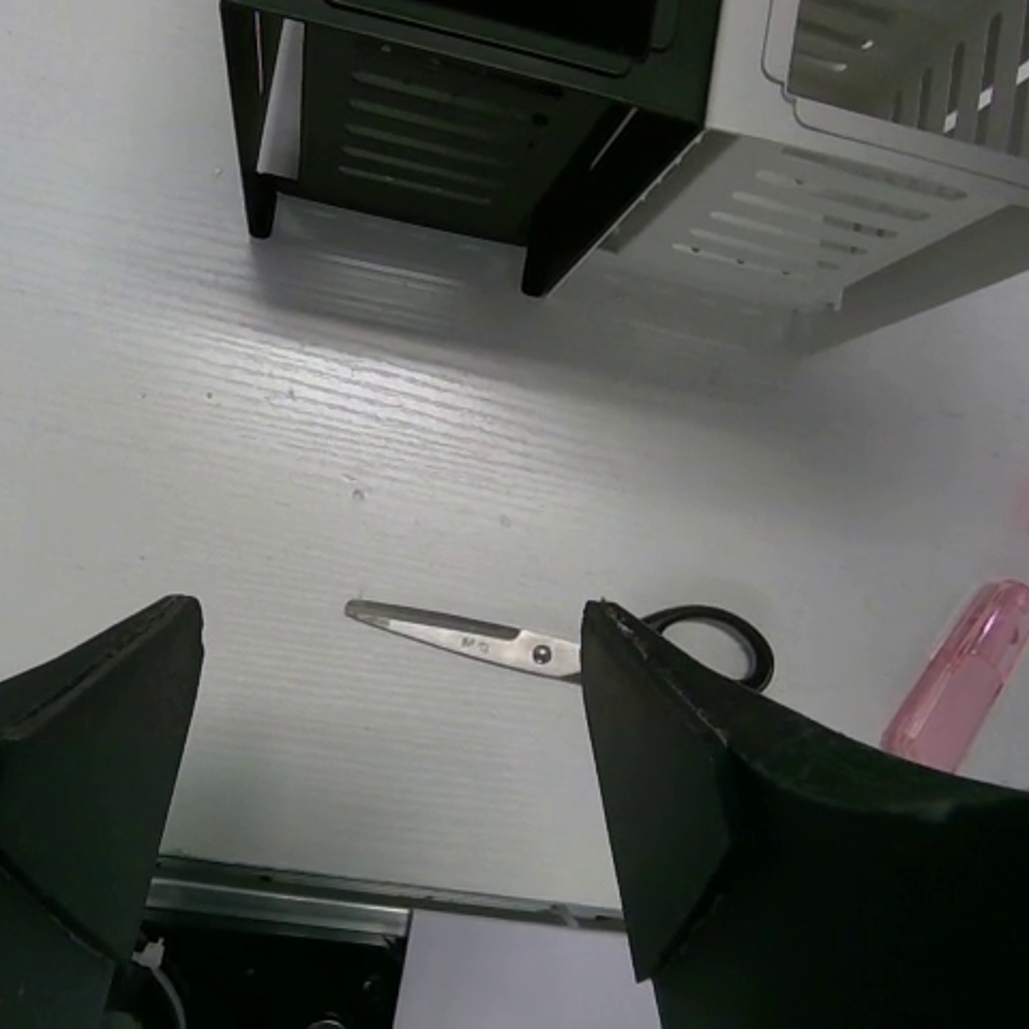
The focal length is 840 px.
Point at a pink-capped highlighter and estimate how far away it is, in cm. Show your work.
Position in the image: (935, 727)
Edge pixels: (935, 655), (998, 693)
Size in pixels = √((998 − 935)² + (693 − 655)²) = 74 px
Actual size ≈ 2.7 cm
Distance from the camera = focal length × actual size / size in pixels = 840 × 2.7 / 74 = 30.6 cm
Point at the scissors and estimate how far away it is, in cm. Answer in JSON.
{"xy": [530, 652], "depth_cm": 30.5}
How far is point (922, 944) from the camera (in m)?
0.053
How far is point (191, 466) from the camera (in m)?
0.291
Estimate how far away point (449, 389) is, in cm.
30.5
